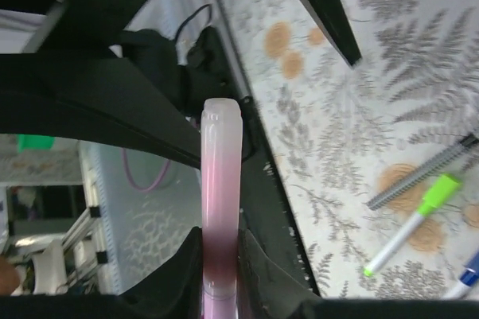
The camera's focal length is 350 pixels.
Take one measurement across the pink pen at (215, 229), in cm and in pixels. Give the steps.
Real size ≈ 1.3 cm
Edge pixels: (202, 229), (237, 229)
Size in pixels = 237 - 202 = 35 px
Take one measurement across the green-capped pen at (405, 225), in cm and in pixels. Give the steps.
Real size ≈ 10.8 cm
Edge pixels: (363, 269), (453, 177)
Size in pixels = √((453 - 363)² + (269 - 177)²) = 129 px
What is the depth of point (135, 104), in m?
0.141
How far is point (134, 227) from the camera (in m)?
0.653
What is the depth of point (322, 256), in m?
0.343
